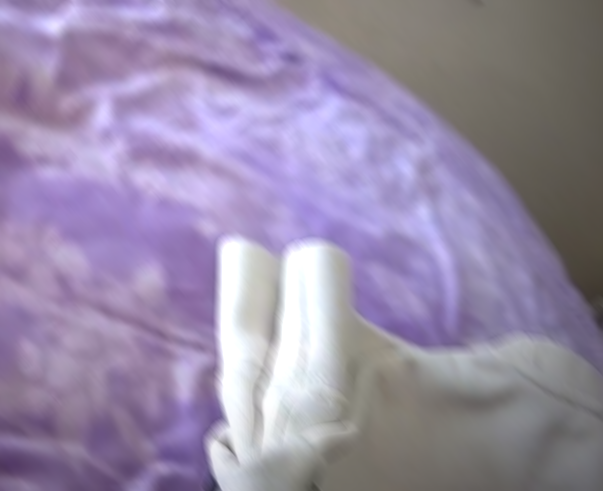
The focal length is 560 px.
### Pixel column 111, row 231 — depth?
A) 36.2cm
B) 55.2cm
A

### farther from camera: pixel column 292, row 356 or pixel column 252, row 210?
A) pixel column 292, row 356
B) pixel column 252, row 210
B

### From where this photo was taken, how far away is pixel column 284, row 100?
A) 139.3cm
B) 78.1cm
B

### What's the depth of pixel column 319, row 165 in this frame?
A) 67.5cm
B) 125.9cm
A

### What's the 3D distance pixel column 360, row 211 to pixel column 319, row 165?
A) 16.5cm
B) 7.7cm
B

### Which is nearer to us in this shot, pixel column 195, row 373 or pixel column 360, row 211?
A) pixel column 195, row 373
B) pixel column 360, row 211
A

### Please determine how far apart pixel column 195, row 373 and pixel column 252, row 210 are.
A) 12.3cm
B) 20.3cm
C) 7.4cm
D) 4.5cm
B

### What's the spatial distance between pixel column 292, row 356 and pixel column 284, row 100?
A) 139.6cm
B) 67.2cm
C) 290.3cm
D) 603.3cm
B

